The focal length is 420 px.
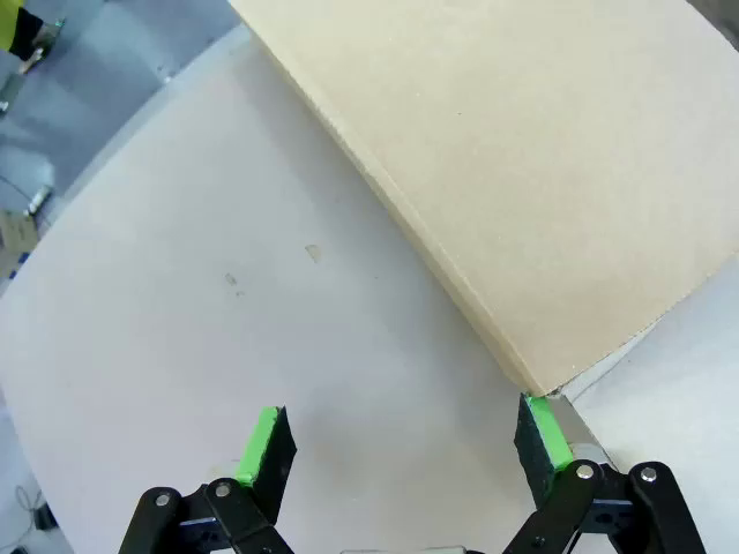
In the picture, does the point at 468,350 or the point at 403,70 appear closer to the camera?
the point at 403,70

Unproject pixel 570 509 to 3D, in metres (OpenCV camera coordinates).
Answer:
(0.042, 0.047, 0.071)

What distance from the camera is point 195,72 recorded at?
1.362 m

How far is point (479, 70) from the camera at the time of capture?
0.128m

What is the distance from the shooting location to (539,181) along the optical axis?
0.120 meters

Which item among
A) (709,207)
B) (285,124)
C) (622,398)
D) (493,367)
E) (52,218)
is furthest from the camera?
(52,218)

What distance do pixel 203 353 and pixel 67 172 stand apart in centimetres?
173.7

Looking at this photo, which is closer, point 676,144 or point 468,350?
point 676,144

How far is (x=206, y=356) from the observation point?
0.868ft

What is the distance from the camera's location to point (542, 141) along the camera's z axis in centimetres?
12.0

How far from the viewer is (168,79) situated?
1387 millimetres

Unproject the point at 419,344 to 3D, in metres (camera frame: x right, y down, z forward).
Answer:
(0.029, 0.035, 0.239)

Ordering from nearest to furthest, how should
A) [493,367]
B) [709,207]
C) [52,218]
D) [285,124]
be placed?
[709,207] < [493,367] < [285,124] < [52,218]

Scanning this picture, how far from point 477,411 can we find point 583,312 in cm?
13.1

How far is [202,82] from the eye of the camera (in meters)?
0.298

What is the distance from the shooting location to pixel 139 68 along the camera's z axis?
142.5 cm

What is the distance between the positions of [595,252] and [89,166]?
1832 millimetres

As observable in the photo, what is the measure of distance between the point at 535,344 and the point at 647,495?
0.192ft

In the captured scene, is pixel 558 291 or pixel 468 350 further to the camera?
pixel 468 350

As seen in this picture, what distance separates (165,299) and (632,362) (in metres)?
0.282

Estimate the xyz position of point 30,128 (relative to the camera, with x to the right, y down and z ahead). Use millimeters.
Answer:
(-1707, -780, 1507)

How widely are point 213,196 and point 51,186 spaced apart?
1767 mm

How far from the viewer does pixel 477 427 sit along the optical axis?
227 mm
